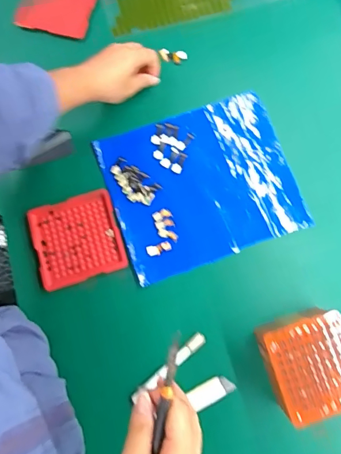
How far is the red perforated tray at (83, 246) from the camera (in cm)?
50.7
